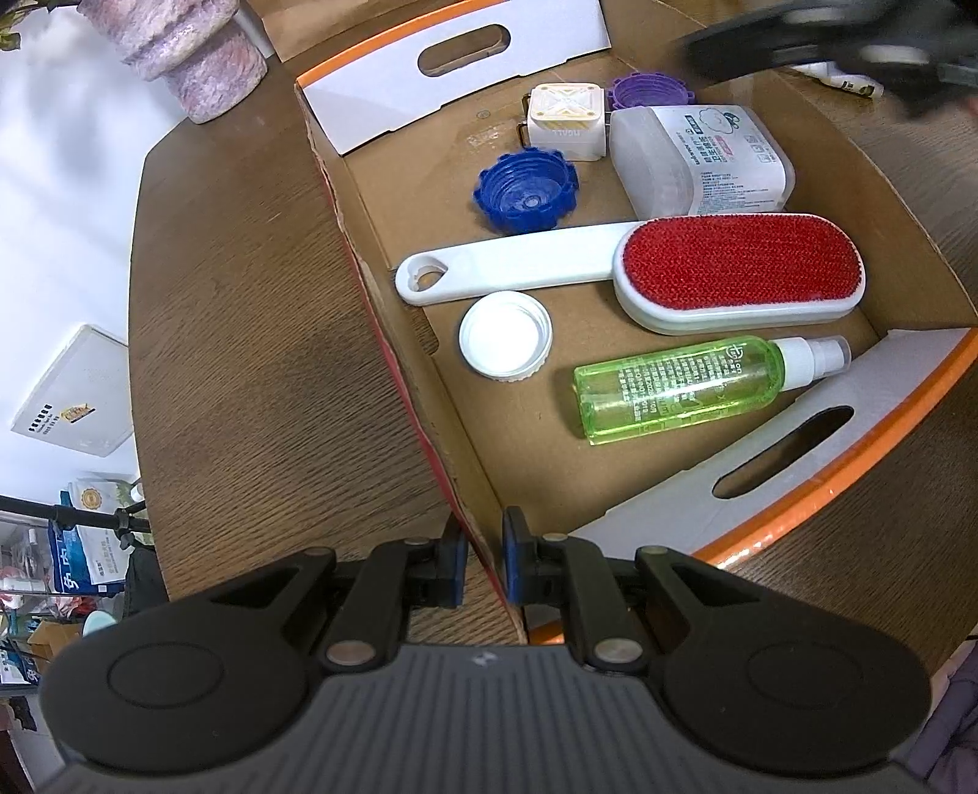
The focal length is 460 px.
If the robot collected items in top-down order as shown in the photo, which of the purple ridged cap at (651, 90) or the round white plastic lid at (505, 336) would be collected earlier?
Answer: the purple ridged cap
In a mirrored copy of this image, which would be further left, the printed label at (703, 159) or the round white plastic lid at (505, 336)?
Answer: the printed label
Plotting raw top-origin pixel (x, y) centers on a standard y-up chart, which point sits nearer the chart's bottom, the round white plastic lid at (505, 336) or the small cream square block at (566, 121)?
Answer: the small cream square block
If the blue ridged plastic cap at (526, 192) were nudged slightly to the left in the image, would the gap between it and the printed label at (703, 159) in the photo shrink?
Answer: no
